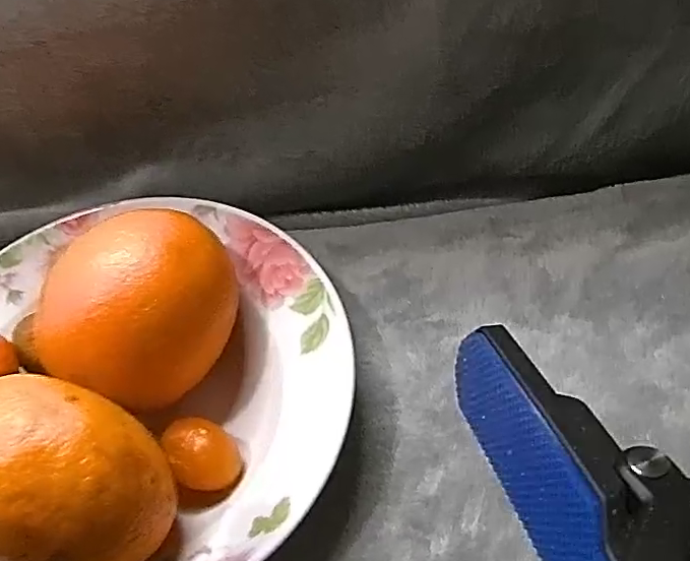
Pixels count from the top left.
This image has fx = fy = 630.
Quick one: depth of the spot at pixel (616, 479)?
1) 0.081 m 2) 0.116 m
1
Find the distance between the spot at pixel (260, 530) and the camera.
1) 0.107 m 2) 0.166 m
2
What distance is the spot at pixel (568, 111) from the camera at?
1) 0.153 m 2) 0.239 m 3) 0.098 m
2
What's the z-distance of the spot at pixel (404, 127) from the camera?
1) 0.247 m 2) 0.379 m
1
